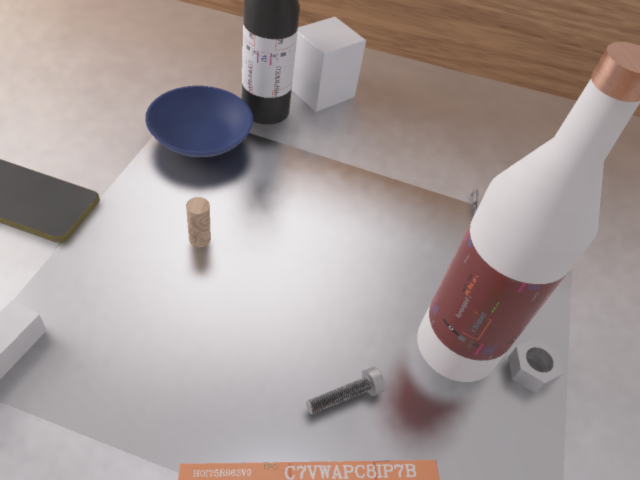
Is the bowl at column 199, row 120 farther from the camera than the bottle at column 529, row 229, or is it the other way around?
the bowl

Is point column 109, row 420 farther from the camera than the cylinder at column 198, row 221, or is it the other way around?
the cylinder at column 198, row 221

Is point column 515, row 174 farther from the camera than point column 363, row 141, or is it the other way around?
point column 363, row 141

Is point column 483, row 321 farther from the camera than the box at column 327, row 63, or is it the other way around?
the box at column 327, row 63

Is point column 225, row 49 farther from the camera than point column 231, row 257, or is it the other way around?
point column 225, row 49

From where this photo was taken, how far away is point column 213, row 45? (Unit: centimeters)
~78.7 cm

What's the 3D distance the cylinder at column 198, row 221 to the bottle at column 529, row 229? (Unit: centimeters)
~30.1 cm

